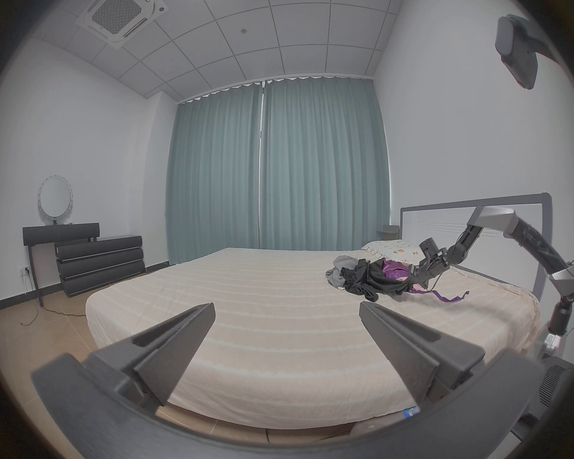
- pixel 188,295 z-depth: 0.60 m
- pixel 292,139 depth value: 1.89 m
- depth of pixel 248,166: 1.98 m
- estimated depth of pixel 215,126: 2.01 m
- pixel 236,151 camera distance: 1.98 m
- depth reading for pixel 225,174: 2.02 m
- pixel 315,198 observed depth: 1.90 m
